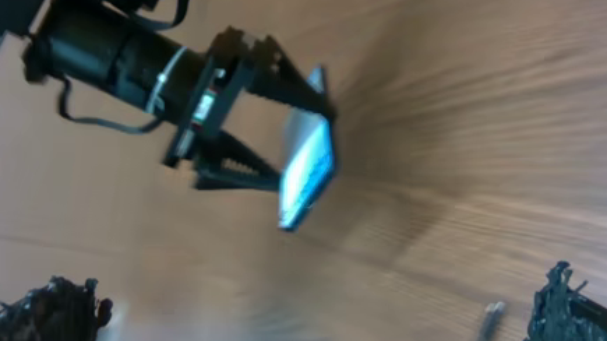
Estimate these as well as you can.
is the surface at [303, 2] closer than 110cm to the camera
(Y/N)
Y.

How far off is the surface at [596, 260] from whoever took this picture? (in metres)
0.294

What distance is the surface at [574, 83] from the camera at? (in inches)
12.9

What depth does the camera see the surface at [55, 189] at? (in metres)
0.940

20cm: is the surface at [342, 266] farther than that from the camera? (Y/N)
Y.

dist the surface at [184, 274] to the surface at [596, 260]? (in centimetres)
62.6

